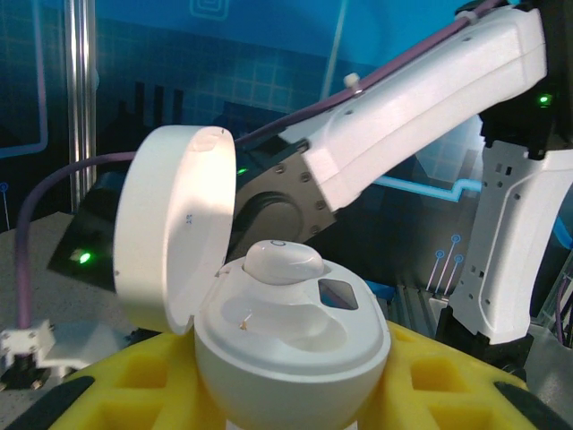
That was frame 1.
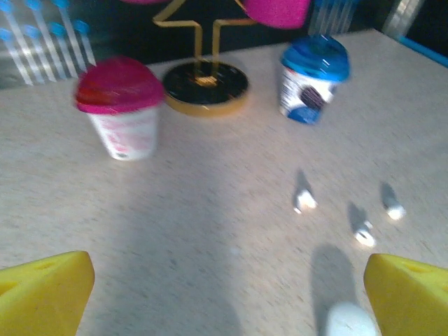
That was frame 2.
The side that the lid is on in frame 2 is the left.
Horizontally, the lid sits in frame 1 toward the left.
